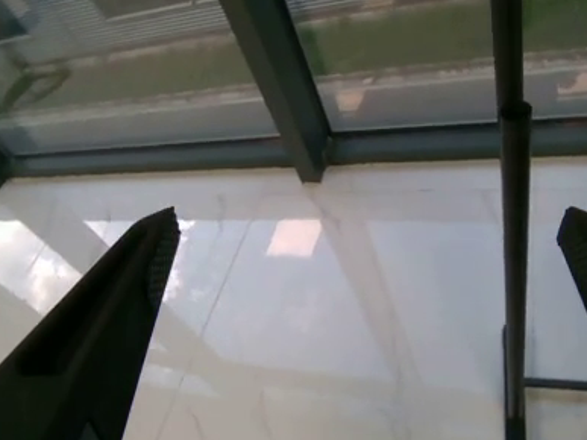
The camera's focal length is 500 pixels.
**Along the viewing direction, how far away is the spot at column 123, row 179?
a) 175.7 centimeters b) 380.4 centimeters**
a) 175.7 centimeters

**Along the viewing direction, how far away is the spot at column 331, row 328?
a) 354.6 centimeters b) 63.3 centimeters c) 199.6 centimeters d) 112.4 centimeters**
d) 112.4 centimeters

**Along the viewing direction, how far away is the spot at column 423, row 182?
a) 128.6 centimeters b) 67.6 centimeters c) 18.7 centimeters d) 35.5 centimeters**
a) 128.6 centimeters

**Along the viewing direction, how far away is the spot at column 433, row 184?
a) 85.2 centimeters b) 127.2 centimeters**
b) 127.2 centimeters

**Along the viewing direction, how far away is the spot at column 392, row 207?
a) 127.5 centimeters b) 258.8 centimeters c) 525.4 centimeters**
a) 127.5 centimeters

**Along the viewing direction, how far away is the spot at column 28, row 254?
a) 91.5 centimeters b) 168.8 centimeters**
b) 168.8 centimeters

